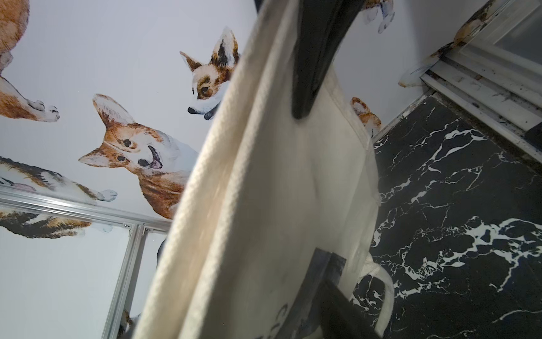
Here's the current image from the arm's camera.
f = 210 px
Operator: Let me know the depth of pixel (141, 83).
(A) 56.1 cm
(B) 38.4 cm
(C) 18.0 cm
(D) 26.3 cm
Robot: (B) 38.4 cm
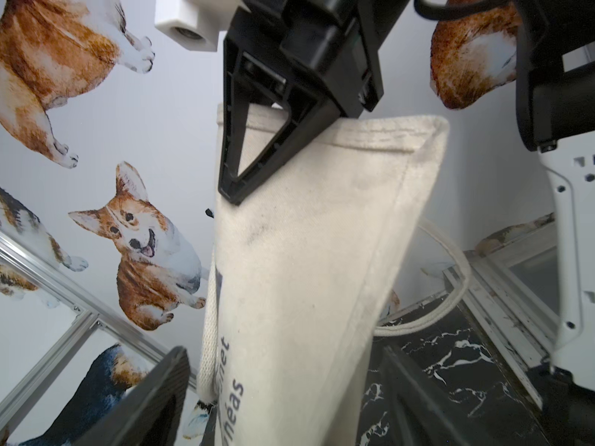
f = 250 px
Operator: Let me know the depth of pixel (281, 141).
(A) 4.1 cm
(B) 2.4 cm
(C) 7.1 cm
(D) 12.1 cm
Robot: (D) 12.1 cm
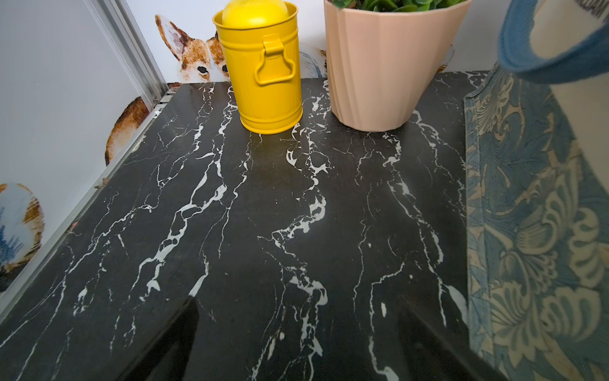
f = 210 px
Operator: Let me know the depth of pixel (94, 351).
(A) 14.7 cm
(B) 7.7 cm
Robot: (A) 14.7 cm
